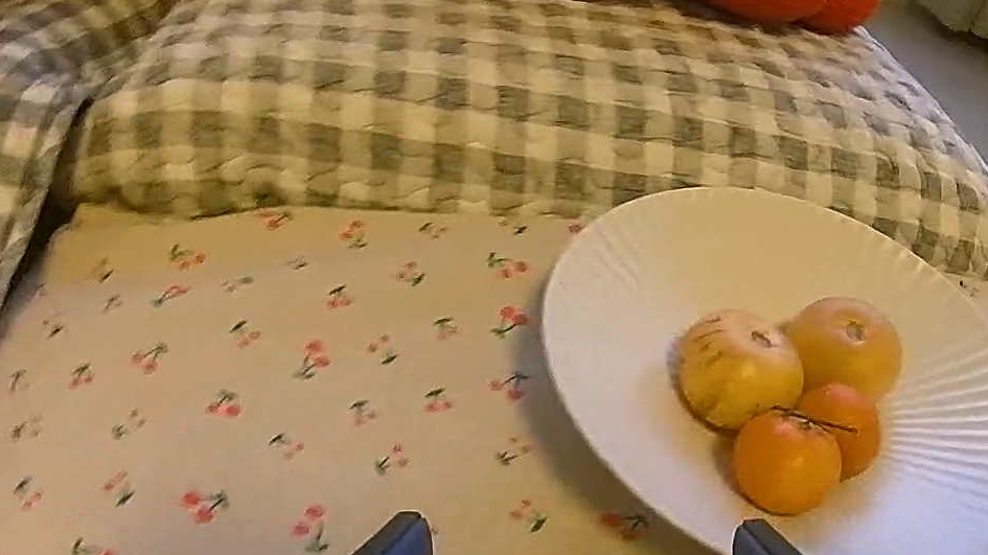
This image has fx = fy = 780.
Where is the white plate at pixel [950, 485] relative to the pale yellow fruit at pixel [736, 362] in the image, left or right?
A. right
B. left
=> A.
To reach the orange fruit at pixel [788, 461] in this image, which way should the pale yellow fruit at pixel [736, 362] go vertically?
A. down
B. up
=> A.
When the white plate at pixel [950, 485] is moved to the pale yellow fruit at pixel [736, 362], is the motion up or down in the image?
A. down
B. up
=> B.
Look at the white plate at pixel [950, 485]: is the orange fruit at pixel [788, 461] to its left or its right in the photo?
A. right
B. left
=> B.
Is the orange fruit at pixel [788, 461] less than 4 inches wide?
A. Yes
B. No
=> A.
